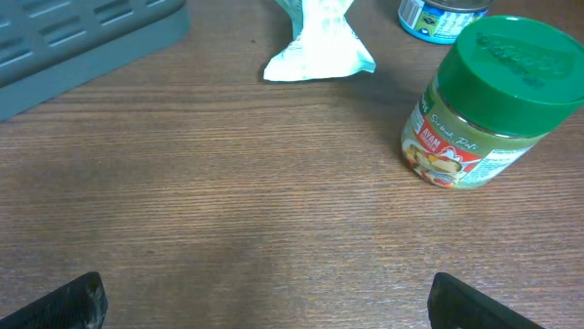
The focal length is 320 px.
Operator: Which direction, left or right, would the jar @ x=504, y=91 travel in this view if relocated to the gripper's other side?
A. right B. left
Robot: B
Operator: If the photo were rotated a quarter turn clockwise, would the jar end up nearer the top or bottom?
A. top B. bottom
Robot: B
